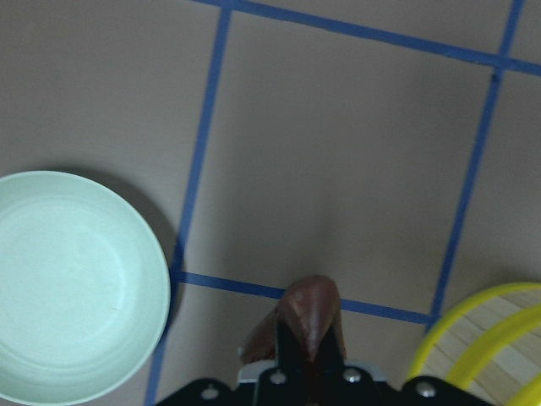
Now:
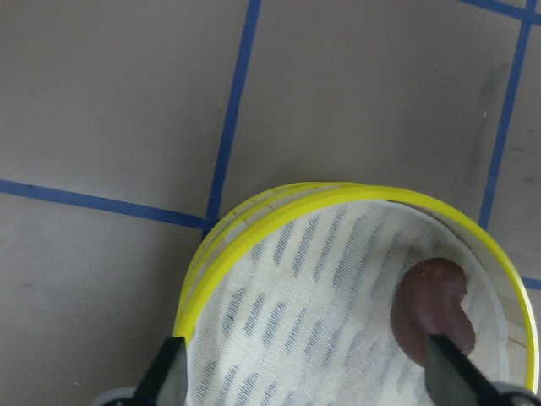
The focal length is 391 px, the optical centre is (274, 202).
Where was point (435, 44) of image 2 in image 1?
out of view
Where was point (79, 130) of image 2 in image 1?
[325, 241]
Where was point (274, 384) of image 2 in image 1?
out of view
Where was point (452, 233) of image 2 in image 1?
out of view
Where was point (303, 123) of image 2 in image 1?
[520, 229]
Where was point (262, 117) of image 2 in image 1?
[482, 224]
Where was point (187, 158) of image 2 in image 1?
[415, 263]
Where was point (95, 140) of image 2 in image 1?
[338, 250]
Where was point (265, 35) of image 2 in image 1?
[488, 151]
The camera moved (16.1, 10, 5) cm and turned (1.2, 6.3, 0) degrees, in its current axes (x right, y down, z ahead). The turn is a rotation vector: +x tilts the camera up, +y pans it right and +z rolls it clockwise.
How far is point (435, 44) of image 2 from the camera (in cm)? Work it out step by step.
Same point in image 1: out of view, so can't triangulate
Depth ≈ 34.6 cm
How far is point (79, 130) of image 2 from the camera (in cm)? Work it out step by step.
Same point in image 1: (325, 241)
Lens distortion: small
Without the rotation = (325, 241) rotated by (-1.2, -6.3, 0) degrees = (282, 249)
Parallax in x = 282 − 79 = 203 px
Pixels from centre = 282 − 274 = 8 px
Depth = (focal length × move right − pixels from centre × move ahead) / parallax = (391 × 16.1 − 8 × 5) / 203 = (6295.1 − 40) / 203 = 6255.1 / 203 = 30.8 cm
